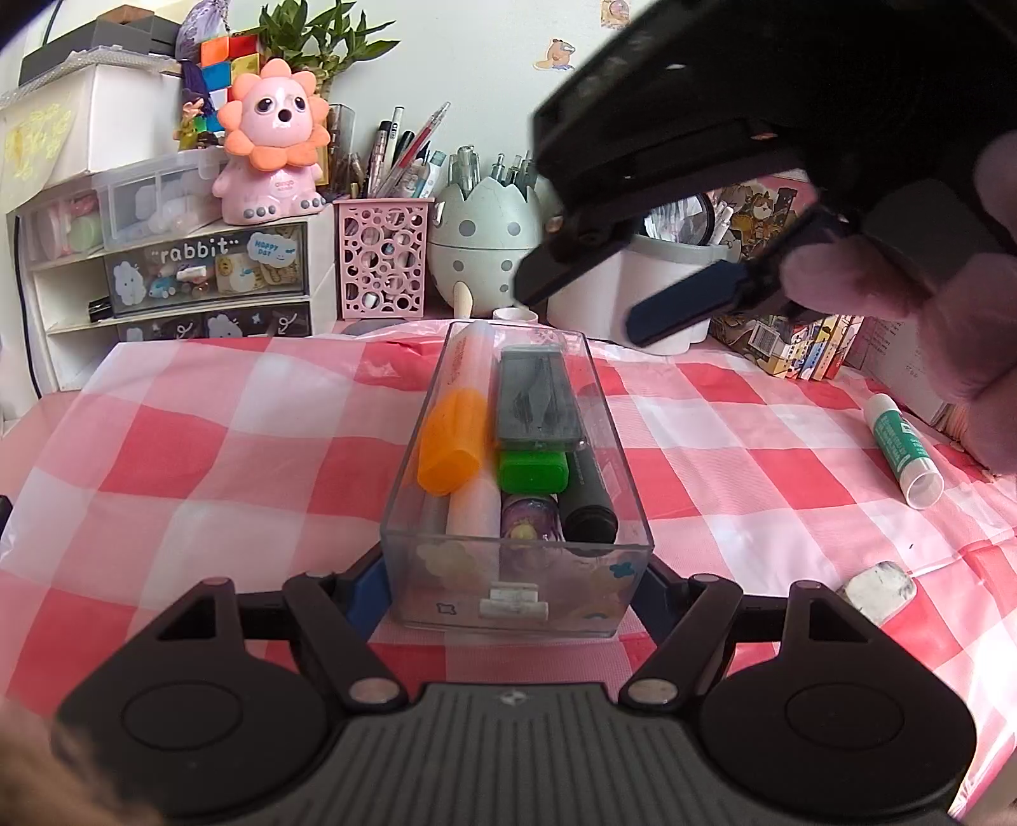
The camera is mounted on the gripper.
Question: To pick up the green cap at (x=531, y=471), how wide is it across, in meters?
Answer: Roughly 0.015 m.

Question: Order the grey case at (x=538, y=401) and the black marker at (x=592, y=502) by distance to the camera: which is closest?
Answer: The black marker.

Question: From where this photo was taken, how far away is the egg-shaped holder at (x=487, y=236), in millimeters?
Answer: Roughly 311 mm.

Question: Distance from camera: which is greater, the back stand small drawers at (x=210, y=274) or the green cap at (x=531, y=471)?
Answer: The back stand small drawers.

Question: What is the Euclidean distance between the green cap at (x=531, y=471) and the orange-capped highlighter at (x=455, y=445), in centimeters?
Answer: Roughly 2.7 cm.

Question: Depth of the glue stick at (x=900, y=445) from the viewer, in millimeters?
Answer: Roughly 228 mm.

